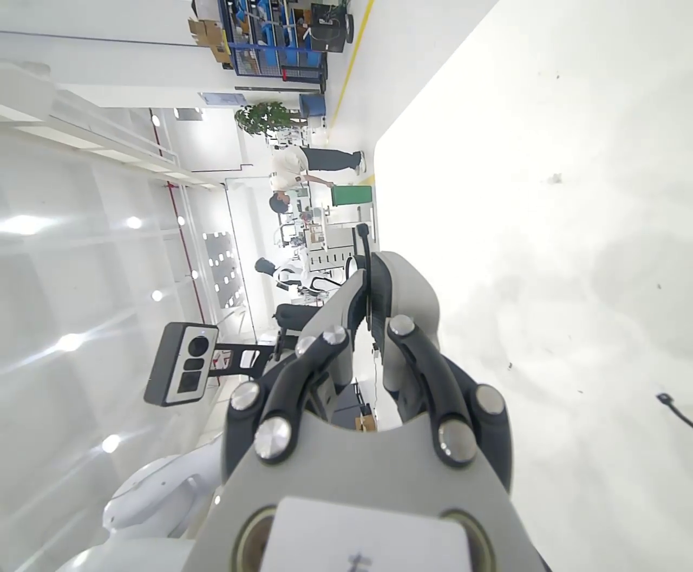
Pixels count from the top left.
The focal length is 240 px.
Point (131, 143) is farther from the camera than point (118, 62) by 3.4 ft.
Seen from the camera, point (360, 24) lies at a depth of 8.2 ft.
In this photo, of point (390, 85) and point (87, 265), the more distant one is point (87, 265).
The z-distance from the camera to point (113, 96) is 12.7 ft.
